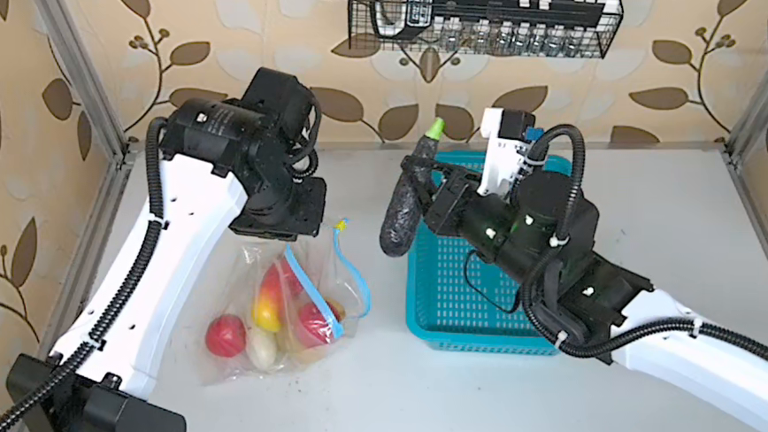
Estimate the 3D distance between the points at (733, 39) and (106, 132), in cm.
111.2
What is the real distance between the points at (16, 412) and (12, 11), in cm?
74.2
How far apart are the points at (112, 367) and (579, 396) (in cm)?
67.1
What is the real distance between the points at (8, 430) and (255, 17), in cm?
78.3
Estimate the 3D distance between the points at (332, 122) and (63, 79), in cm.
46.3
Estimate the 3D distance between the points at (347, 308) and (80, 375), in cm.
46.4
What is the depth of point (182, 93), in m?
1.168
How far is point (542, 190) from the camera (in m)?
0.570
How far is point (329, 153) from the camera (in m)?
1.214
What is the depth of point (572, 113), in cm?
119.8
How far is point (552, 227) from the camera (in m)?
0.547
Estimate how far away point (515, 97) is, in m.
1.173
